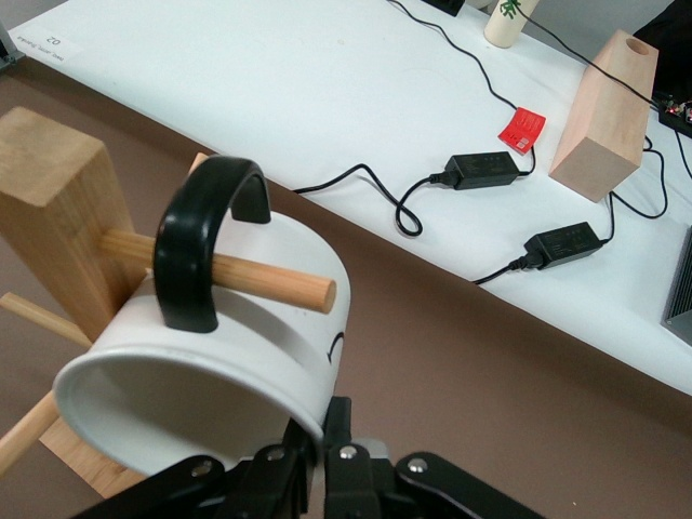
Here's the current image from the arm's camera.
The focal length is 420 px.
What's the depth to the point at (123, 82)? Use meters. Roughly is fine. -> 0.55
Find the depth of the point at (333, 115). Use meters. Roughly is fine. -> 0.62
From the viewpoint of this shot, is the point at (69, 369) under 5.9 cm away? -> no
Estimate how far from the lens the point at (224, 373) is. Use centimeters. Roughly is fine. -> 11
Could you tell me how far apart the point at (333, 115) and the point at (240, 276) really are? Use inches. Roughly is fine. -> 22
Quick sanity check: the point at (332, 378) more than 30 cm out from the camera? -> no
